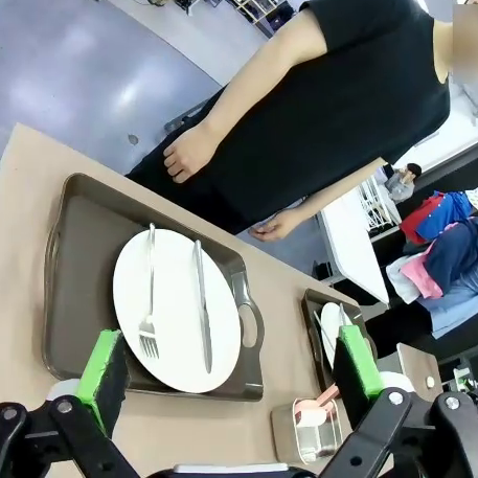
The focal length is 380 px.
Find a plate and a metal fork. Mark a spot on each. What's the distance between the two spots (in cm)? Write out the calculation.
Plate: pixel (178, 367), depth ≈ 51.7 cm
Metal fork: pixel (148, 337), depth ≈ 49.8 cm
Offset across the image ≈ 6.3 cm
Depth offset = 51.7 - 49.8 = 1.9 cm
Straight-line distance = √(offset across the image² + depth offset²) = √(6.3² + 1.9²) = 6.6 cm
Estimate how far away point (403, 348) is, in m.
1.880
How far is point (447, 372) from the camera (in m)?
3.696
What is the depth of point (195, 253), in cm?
63.7
